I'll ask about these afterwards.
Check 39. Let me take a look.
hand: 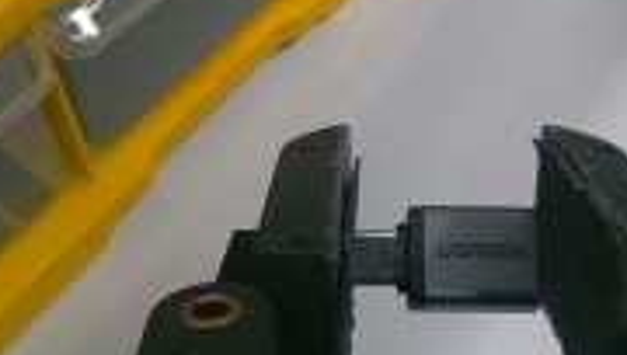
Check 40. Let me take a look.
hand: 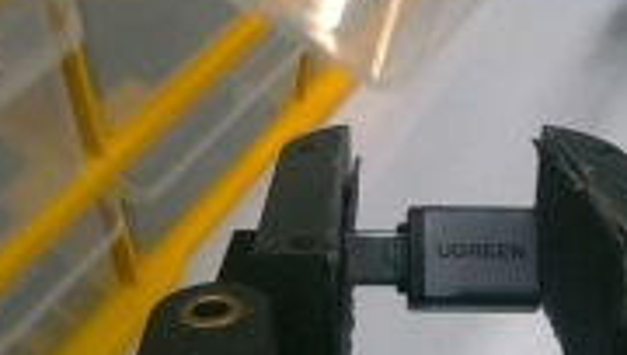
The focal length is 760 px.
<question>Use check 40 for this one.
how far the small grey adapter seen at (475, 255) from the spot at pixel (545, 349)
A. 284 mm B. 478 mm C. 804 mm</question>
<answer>A.</answer>
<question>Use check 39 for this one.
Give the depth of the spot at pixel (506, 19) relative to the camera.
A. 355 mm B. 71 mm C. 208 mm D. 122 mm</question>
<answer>A.</answer>
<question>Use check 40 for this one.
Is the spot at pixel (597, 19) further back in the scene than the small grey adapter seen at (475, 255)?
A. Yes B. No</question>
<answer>A.</answer>
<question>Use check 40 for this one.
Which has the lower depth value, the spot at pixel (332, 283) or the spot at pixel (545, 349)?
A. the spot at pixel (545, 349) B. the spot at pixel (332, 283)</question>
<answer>B.</answer>
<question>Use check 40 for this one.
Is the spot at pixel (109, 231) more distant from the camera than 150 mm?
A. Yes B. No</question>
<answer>A.</answer>
